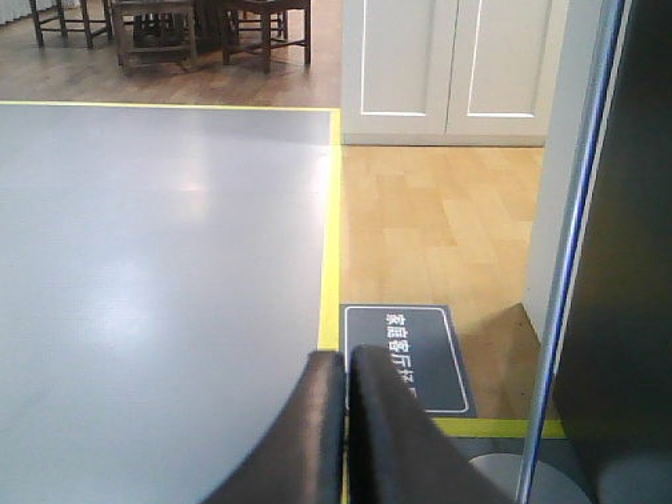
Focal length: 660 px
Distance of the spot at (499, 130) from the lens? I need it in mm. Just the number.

3044

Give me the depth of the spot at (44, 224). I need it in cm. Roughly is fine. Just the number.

232

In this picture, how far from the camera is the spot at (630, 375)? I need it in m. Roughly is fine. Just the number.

1.07

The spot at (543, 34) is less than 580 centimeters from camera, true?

Yes.

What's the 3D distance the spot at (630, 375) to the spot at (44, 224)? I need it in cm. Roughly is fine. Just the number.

197

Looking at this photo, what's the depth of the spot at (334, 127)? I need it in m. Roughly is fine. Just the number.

3.25

